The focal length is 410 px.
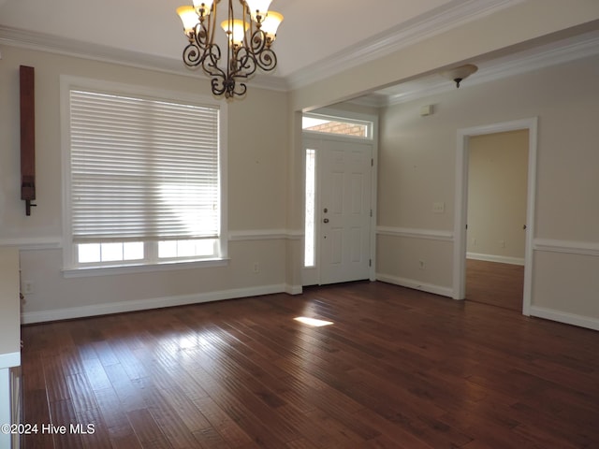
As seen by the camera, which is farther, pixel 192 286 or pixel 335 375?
pixel 192 286

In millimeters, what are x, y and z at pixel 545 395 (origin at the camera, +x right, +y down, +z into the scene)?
(1633, 1135, 2699)

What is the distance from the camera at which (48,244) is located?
3967mm

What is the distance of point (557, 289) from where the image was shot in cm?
429

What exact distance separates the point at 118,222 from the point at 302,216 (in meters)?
2.28

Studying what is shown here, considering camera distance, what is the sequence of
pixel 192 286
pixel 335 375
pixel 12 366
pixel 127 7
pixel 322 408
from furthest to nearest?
pixel 192 286 > pixel 127 7 > pixel 335 375 > pixel 322 408 > pixel 12 366

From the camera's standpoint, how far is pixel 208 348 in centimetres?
346

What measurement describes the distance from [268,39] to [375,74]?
5.76 ft

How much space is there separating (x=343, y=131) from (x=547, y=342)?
382cm

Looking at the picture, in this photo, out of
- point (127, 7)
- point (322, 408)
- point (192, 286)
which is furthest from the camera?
point (192, 286)

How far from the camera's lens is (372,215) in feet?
20.9

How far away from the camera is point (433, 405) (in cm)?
254

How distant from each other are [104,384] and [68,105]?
2.77m

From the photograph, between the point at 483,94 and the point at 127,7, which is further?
the point at 483,94

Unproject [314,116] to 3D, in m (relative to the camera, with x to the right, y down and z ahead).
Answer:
(0.21, -1.53, 5.74)

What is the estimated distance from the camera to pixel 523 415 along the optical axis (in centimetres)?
243

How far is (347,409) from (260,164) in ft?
11.3

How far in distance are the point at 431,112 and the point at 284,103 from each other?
2056 millimetres

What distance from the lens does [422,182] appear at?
5.77m

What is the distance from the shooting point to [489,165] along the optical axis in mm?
8391

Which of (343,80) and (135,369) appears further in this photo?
(343,80)

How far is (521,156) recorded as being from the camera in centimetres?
785

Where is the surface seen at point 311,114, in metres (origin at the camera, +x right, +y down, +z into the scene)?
(0.16, -1.54, 5.69)
